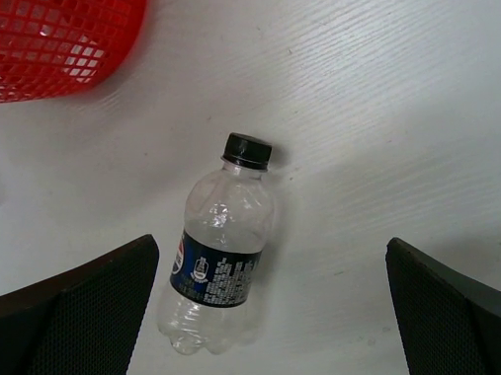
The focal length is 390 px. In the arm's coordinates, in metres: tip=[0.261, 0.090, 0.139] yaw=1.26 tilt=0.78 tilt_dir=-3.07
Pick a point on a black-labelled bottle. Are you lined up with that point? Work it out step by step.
Black-labelled bottle: pixel (218, 265)
Where the gripper would land if lowered vertically: (341, 196)
Error right in the image ≈ -0.067 m
Error up in the image ≈ -0.041 m
Image right, in the arm's axes = (cos(yaw), sin(yaw)) = (cos(1.26), sin(1.26)) = (0.306, 0.952)
Image up, in the arm's axes = (-sin(yaw), cos(yaw)) = (-0.952, 0.306)
Move = error right × image right + error up × image up = -0.067 × (0.306, 0.952) + (-0.041) × (-0.952, 0.306) = (0.019, -0.076) m
Target = tip + move = (0.261, 0.090) + (0.019, -0.076) = (0.280, 0.014) m
Length of the move = √(0.019² + (-0.076)²) = 0.078 m
Lined up (within 0.02 m)? 0.078 ≥ 0.02, so no
